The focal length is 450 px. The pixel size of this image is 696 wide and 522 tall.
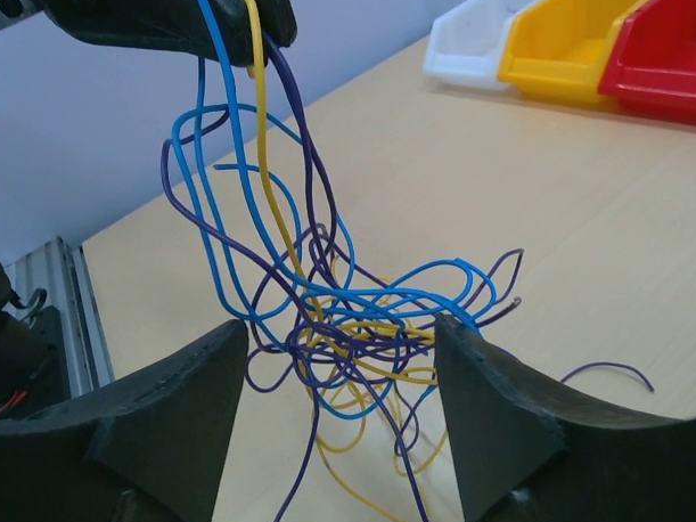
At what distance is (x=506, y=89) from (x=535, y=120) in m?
0.087

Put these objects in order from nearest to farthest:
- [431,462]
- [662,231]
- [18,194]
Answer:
1. [431,462]
2. [662,231]
3. [18,194]

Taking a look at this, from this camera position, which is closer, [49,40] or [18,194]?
[49,40]

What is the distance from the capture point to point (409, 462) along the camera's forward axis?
0.259 meters

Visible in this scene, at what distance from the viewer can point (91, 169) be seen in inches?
25.70

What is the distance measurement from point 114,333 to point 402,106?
0.451 metres

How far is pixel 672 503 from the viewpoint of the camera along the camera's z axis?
4.2cm

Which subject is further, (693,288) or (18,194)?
(18,194)

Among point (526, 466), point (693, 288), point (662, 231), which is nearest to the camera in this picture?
point (526, 466)

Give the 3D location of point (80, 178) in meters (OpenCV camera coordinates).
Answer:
(-0.385, -0.119, 0.651)

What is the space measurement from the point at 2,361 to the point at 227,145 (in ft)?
1.459

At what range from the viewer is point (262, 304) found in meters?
0.413

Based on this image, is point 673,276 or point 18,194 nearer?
point 673,276

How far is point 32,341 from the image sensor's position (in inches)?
16.89

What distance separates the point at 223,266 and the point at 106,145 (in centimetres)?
32.5

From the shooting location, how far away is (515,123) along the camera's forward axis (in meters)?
0.496

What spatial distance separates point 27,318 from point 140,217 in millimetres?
191

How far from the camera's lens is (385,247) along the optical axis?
414 mm

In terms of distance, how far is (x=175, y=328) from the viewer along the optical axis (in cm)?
42.8

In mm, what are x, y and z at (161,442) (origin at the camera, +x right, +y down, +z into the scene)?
(-35, 34, 84)

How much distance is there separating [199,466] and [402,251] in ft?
1.039

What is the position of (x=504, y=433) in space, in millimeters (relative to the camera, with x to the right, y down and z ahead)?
(28, 31, 80)

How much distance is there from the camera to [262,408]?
0.328 m
